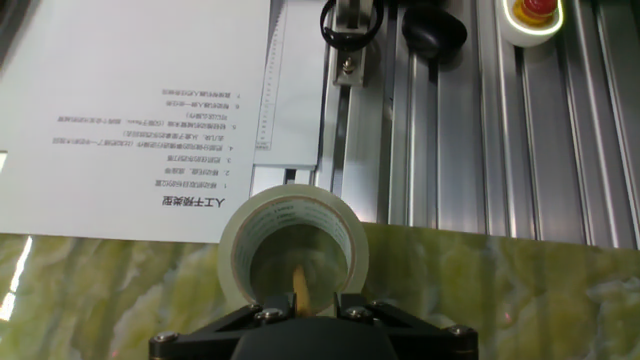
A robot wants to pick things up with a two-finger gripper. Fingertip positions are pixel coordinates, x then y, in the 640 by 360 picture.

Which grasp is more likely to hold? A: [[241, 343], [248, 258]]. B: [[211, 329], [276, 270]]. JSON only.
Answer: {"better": "B", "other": "finger_hits_object"}

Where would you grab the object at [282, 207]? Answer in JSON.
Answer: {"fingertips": [[280, 178], [287, 241]]}

